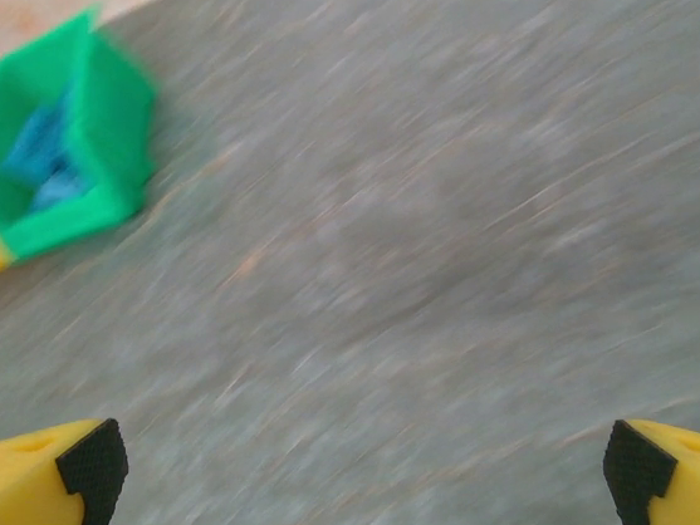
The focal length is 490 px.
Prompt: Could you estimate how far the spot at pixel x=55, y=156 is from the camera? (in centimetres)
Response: 41.5 centimetres

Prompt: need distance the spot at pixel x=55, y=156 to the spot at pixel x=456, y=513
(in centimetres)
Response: 40.7 centimetres

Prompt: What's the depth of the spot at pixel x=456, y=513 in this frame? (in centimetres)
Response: 23.2 centimetres

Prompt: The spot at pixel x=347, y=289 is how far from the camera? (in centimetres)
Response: 30.0 centimetres

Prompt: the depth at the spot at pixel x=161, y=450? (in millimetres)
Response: 313 millimetres

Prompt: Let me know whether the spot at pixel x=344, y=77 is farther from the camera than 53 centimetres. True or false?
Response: false

